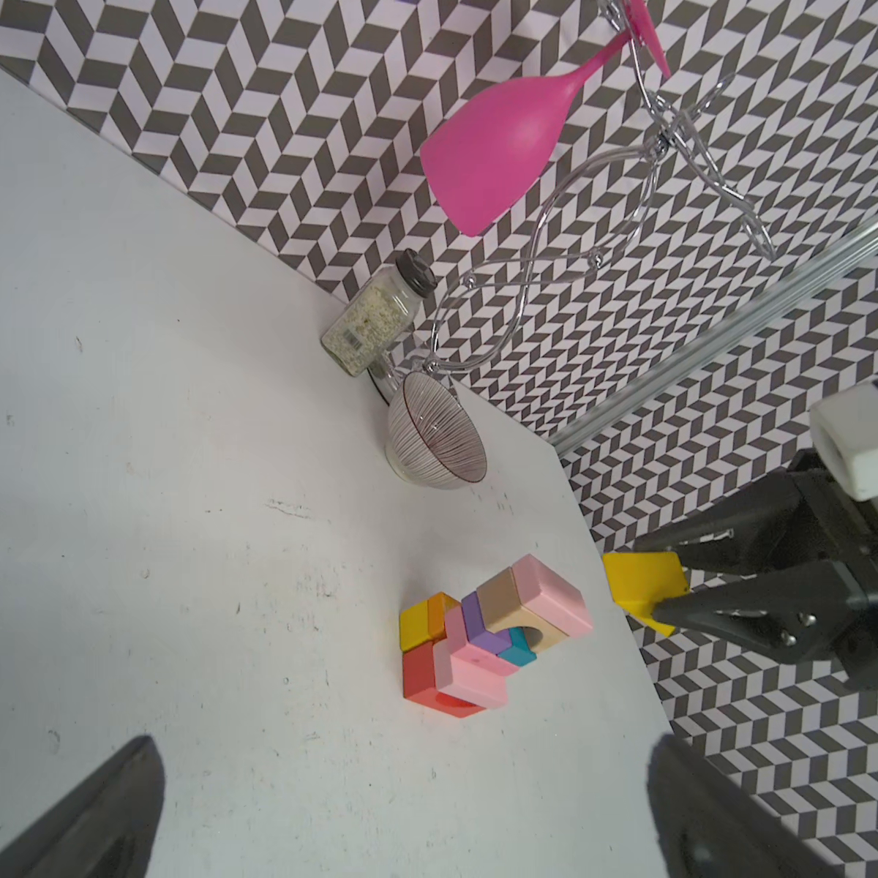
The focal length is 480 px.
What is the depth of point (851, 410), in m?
0.191
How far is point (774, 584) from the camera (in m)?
0.235
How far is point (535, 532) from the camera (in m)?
0.648
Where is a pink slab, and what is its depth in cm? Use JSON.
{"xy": [552, 601], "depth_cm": 30.1}
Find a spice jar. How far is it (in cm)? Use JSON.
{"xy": [374, 326], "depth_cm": 45.9}
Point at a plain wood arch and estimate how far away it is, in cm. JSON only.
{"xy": [502, 597], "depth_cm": 31.4}
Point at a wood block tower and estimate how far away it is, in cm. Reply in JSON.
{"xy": [483, 639], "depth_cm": 32.0}
